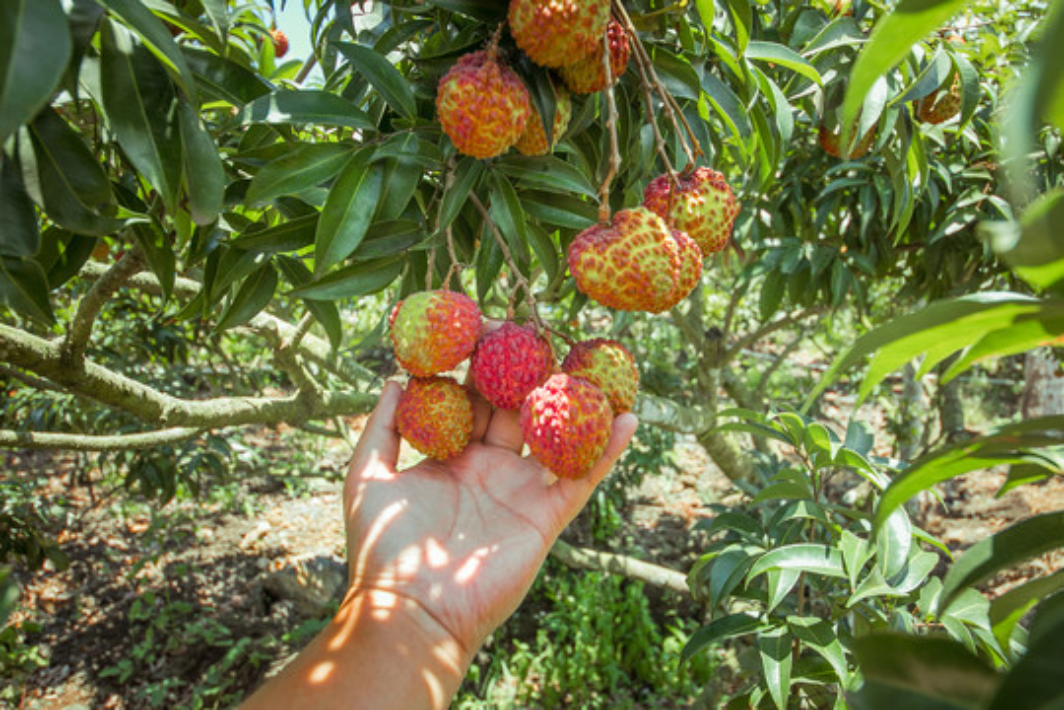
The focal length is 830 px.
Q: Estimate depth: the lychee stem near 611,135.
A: 0.306 m
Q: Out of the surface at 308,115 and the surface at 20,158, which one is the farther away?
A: The surface at 308,115
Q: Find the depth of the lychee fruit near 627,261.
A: 0.322 m
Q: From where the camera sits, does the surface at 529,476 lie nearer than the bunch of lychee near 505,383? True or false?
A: False
